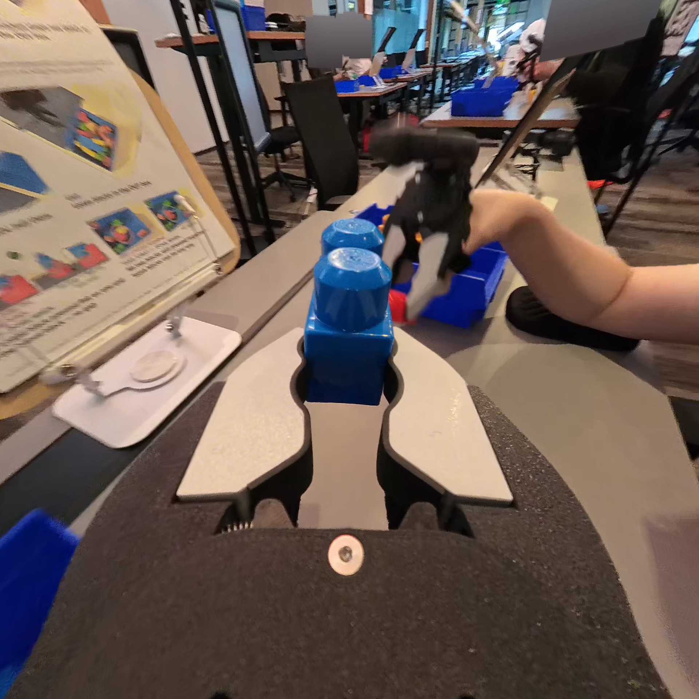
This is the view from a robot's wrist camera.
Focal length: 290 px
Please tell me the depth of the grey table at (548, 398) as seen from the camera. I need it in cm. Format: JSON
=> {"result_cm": 38.7}
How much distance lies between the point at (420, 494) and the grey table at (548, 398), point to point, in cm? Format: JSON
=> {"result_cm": 40.4}
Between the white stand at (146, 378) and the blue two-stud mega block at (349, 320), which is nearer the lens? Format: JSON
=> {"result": "blue two-stud mega block"}
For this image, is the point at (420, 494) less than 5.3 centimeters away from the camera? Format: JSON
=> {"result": false}
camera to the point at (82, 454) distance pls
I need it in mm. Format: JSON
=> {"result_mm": 354}
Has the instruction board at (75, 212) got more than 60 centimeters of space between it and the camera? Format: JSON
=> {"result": false}
